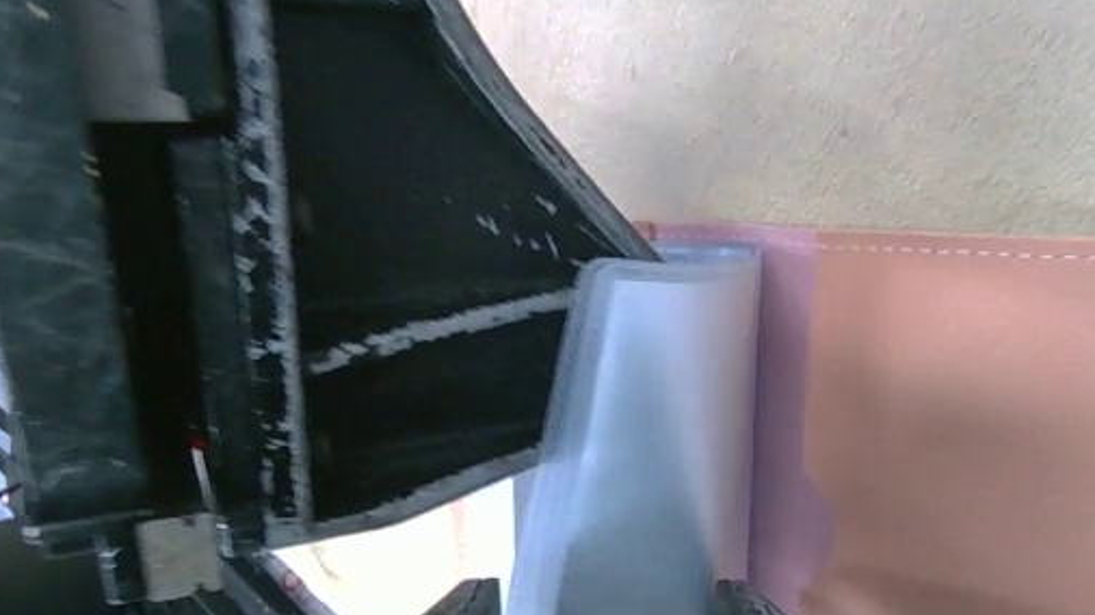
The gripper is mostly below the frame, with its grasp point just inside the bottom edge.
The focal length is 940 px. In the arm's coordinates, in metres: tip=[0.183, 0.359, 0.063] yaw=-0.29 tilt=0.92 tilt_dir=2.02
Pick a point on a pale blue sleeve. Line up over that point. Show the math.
Pale blue sleeve: pixel (635, 451)
Where the gripper would land: (602, 608)
Offset right in the picture ≈ 0.007 m
Offset up in the picture ≈ 0.026 m
Picture right, in the arm's axes = (cos(yaw), sin(yaw)) = (cos(-0.29), sin(-0.29)) = (0.958, -0.286)
Picture up, in the arm's axes = (-sin(yaw), cos(yaw)) = (0.286, 0.958)
Move = offset right * picture right + offset up * picture up = 0.007 * (0.958, -0.286) + 0.026 * (0.286, 0.958) = (0.014, 0.023) m
New position = tip + move = (0.183, 0.359) + (0.014, 0.023) = (0.197, 0.382) m
Distance to move = sqrt(0.014^2 + 0.023^2) = 0.027 m
Already lined up (within 0.02 m)? 0.027 >= 0.02, so no
